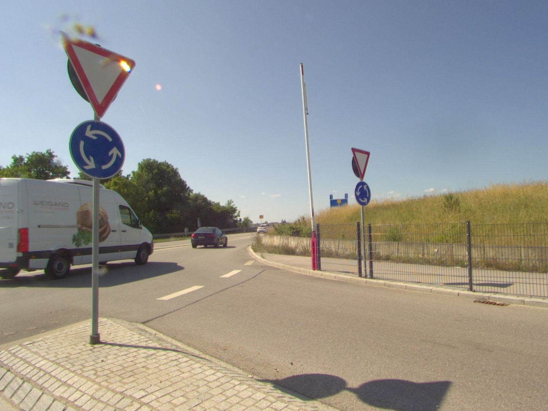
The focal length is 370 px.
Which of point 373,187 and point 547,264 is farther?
point 547,264

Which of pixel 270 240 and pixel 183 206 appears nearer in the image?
pixel 270 240

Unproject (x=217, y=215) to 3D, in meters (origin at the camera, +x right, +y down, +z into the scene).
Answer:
(-10.29, 1.86, 67.55)

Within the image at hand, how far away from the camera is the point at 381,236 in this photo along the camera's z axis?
50.0 ft

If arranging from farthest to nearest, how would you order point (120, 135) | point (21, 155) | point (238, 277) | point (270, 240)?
point (21, 155)
point (270, 240)
point (238, 277)
point (120, 135)

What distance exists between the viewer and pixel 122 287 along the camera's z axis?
856 centimetres

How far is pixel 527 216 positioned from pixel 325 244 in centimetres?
896

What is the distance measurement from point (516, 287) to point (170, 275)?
8.60 meters

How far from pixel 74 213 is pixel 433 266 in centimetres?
1127

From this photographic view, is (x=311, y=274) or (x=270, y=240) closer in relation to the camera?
(x=311, y=274)

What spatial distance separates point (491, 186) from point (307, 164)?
16119 millimetres

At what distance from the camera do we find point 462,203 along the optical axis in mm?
20731

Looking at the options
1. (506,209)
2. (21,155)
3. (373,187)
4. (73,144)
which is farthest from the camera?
(21,155)

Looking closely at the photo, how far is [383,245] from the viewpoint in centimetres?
1423

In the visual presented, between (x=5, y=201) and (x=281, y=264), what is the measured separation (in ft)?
24.8

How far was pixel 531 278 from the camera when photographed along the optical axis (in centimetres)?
921

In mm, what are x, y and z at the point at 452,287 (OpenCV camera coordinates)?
(3935, 1726, 7976)

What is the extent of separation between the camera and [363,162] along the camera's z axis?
9.04 metres

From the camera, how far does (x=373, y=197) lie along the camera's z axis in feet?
29.7

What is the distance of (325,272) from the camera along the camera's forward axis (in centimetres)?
1009

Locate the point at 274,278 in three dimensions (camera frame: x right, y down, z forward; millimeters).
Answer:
(15, 1834, 9676)

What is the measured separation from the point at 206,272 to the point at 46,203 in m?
4.58

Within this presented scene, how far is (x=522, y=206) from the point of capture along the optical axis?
58.2 ft
